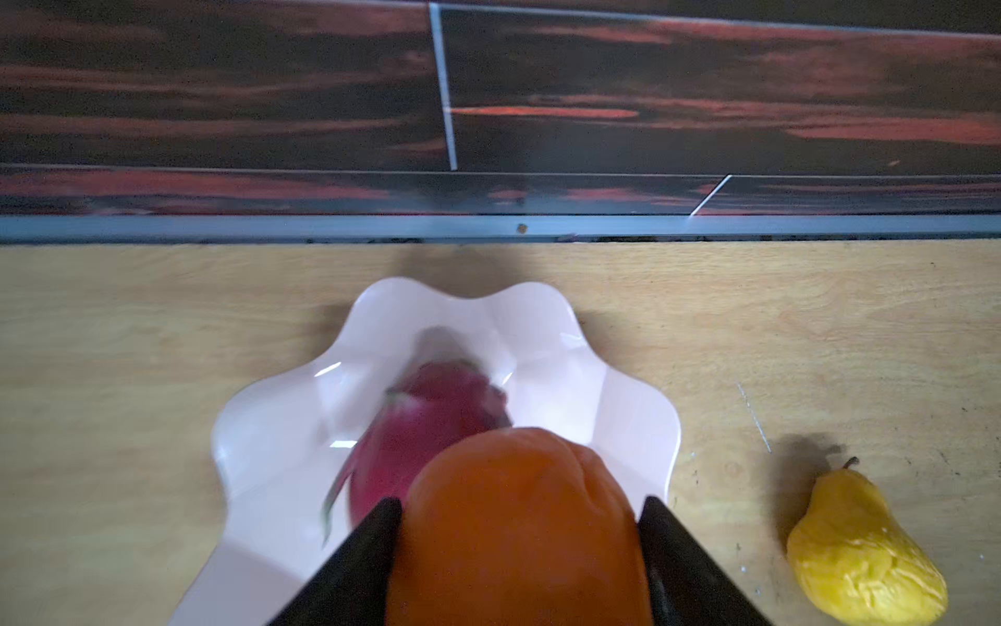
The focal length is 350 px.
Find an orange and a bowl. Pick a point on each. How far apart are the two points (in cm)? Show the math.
Orange: at (519, 540), depth ≈ 7.0 cm
Bowl: at (290, 426), depth ≈ 18.5 cm
Offset in the image plane ≈ 11.9 cm
Depth offset = 18.5 − 7.0 = 11.5 cm
Distance = √(offset in the image plane² + depth offset²) = √(11.9² + 11.5²) = 16.5 cm
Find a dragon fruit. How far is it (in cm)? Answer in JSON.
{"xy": [443, 405], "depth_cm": 17.0}
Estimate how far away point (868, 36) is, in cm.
17.1
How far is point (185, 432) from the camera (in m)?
0.226
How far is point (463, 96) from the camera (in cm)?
19.0
